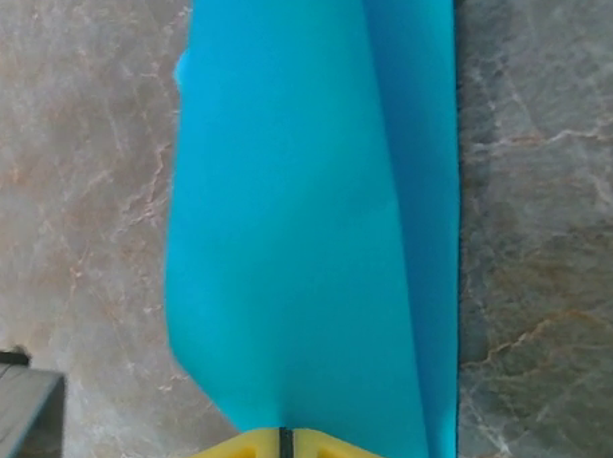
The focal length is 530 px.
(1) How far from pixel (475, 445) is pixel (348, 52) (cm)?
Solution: 7.6cm
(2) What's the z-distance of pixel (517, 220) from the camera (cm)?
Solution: 8.5cm
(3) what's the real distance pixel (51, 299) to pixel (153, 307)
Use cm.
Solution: 11.1cm
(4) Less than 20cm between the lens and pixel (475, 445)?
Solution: yes
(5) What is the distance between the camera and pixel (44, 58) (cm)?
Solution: 20.0cm
